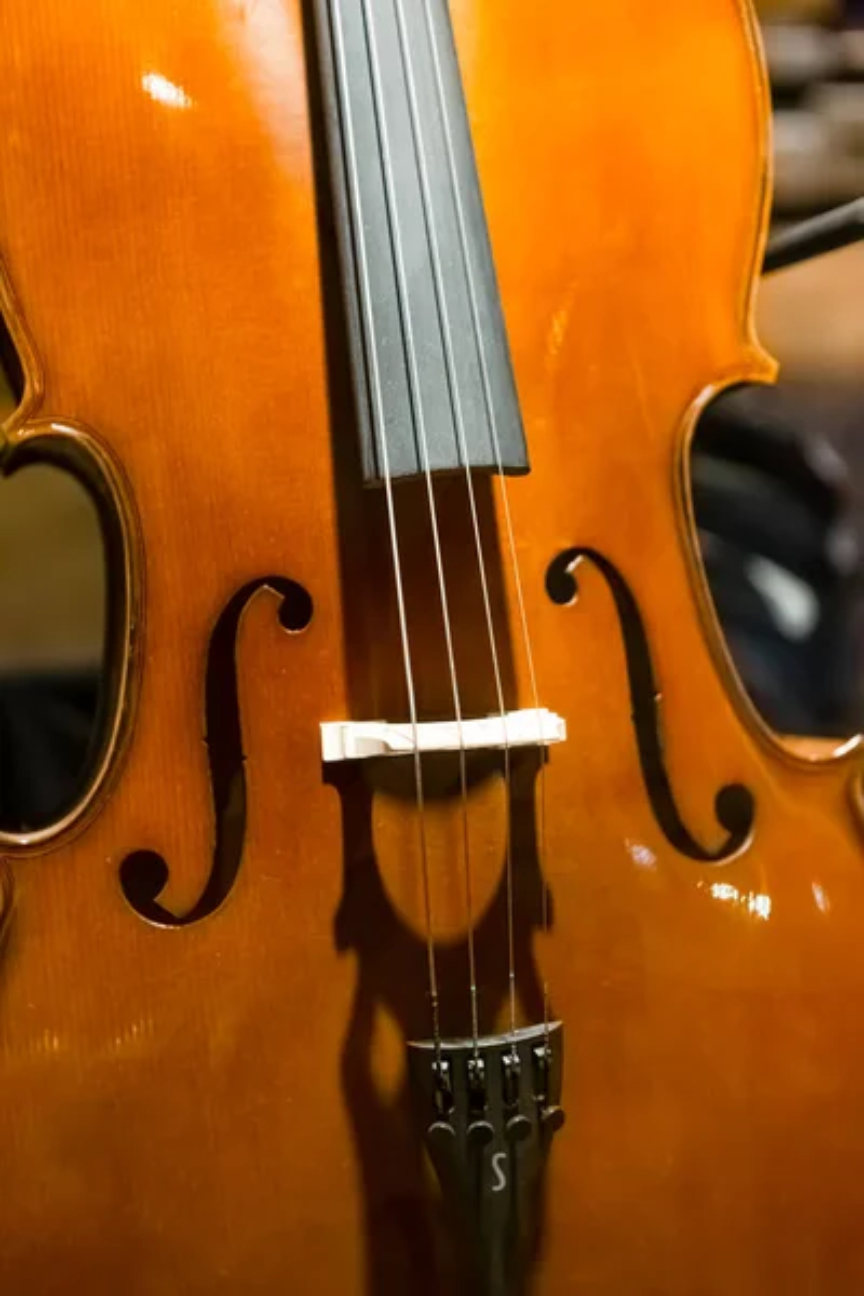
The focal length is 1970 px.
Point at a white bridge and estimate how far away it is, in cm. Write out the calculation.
Pixel: (441, 735)
Endpoints: (322, 741), (564, 726)
Span in pixels = √((564 − 322)² + (741 − 726)²) = 242 px
Actual span ≈ 8.8 cm
Distance = focal length × actual span / span in pixels = 1970 × 8.8 / 242 = 71.6 cm
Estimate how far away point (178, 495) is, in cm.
73.2
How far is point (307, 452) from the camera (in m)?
0.742
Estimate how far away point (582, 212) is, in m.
0.793
